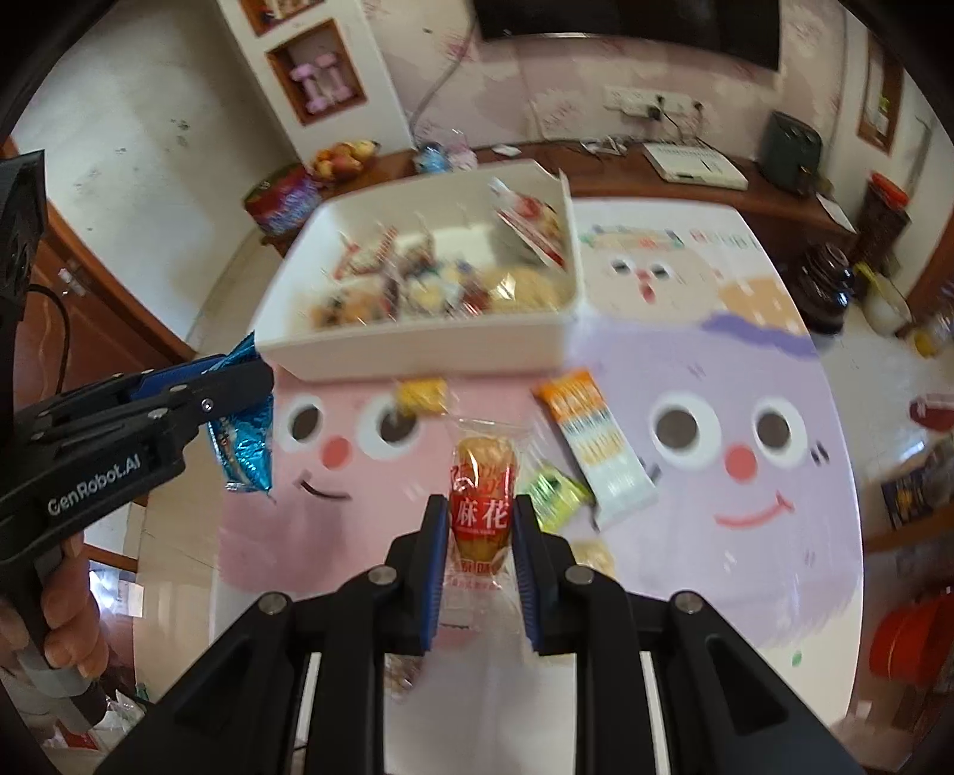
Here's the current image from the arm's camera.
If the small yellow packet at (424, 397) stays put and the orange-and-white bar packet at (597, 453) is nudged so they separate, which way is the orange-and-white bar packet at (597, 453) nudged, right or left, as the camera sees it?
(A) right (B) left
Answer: A
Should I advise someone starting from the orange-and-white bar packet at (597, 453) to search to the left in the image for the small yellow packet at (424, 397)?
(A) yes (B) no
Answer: A
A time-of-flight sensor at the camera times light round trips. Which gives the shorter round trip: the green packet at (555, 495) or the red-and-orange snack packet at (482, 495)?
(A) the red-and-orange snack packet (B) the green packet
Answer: A
